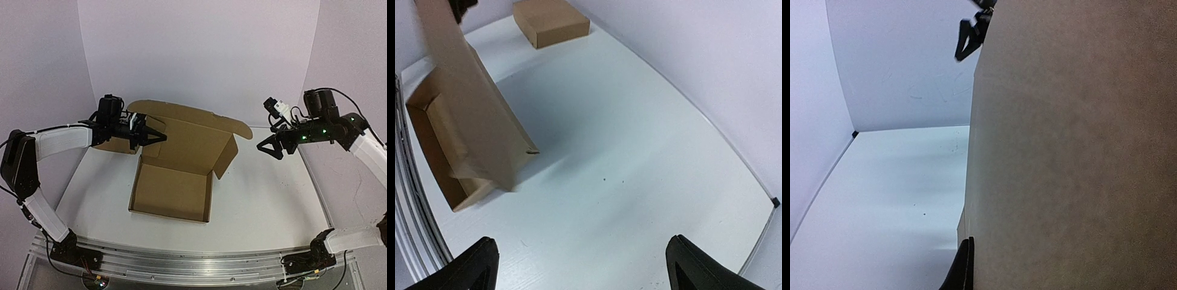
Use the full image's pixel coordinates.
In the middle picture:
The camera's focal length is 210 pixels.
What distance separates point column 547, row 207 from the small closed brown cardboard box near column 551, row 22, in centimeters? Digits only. 53.5
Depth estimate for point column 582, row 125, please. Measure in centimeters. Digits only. 47.4
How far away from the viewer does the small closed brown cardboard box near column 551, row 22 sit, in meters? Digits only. 0.564
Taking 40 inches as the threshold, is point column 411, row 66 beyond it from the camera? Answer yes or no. no
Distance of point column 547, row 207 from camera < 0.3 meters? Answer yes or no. no
